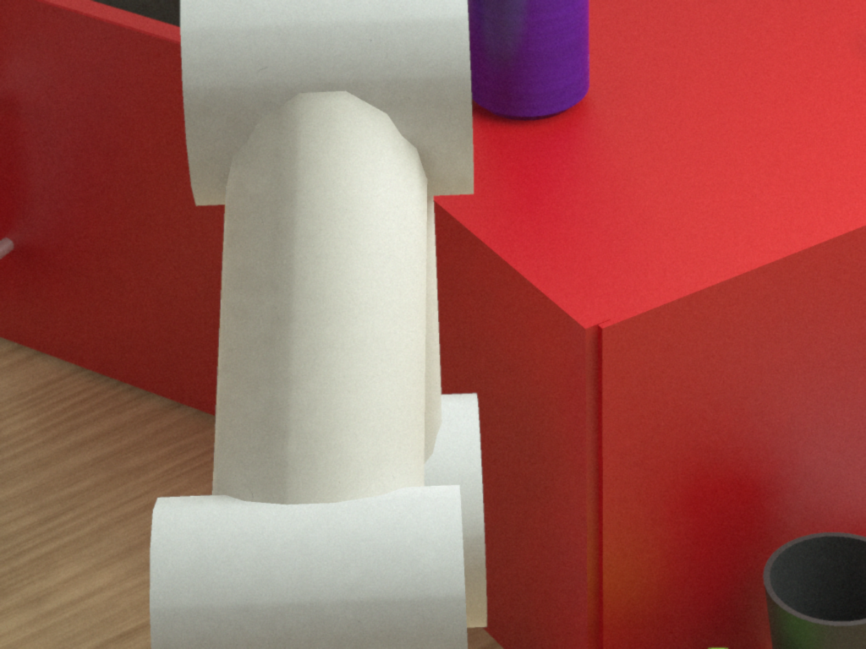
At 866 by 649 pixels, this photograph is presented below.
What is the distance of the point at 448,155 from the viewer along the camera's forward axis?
1.297 meters

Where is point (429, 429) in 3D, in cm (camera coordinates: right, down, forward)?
(-0.2, 4.6, 141.4)

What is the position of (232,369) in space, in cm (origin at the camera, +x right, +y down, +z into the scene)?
(-7.7, 1.7, 124.3)

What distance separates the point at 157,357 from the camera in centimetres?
180.0

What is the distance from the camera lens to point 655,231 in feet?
4.933

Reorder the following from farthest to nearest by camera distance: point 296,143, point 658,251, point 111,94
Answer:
1. point 111,94
2. point 658,251
3. point 296,143

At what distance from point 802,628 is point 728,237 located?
0.618 ft

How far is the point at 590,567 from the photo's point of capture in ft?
4.988

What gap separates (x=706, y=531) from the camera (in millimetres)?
1547

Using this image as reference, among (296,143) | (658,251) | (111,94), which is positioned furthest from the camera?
(111,94)

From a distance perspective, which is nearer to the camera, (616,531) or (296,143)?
(296,143)

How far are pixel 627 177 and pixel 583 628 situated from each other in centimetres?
21.7

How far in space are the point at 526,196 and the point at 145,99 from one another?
26.3cm

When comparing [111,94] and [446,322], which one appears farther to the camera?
[111,94]

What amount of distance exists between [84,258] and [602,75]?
0.338m

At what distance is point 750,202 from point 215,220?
329 millimetres

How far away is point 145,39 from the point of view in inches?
65.92

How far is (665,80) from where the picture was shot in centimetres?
161.5

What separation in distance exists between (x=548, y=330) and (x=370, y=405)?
26.2 centimetres

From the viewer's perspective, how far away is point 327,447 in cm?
120.9

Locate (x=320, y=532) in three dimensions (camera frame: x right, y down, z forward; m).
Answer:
(-0.041, 0.076, 1.183)

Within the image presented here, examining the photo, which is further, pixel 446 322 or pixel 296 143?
pixel 446 322

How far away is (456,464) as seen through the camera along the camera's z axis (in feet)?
4.659
